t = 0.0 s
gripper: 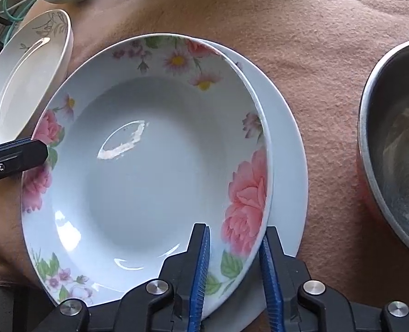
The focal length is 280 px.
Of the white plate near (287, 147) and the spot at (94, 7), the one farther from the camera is the spot at (94, 7).
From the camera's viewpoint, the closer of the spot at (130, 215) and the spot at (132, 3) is the spot at (130, 215).
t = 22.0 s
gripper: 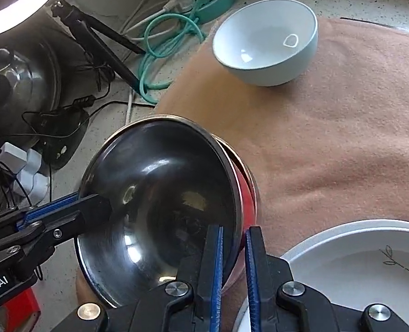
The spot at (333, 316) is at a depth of 0.063 metres.
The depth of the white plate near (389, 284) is 0.149 metres.
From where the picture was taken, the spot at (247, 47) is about 0.289 metres away.
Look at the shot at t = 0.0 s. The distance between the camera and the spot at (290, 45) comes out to 0.174 metres.
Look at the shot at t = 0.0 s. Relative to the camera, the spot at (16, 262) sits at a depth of 0.217 metres.
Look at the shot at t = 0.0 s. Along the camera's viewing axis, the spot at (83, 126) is 0.189 metres out.
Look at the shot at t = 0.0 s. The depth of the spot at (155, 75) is 0.172 metres.
